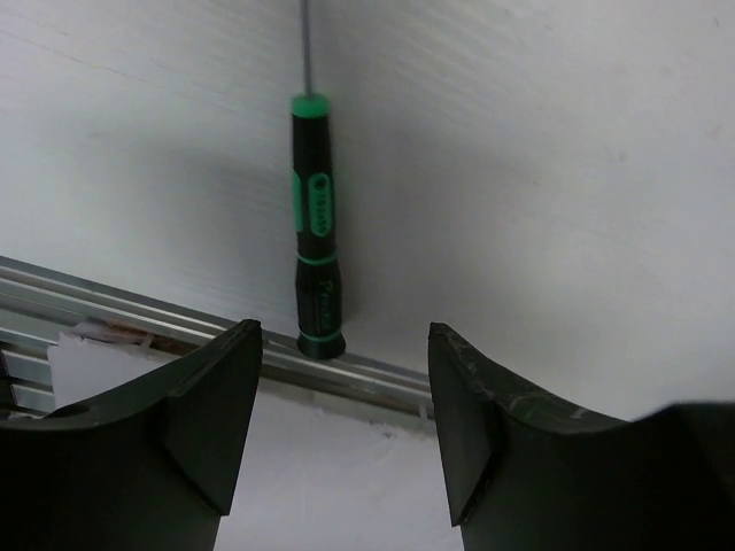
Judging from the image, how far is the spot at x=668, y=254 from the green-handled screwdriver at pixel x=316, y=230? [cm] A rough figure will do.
approx. 12 cm
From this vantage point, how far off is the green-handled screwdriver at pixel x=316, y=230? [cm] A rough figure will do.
approx. 14 cm
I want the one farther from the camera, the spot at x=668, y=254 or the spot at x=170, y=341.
the spot at x=170, y=341
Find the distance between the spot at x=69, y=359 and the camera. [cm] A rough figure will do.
approx. 21 cm
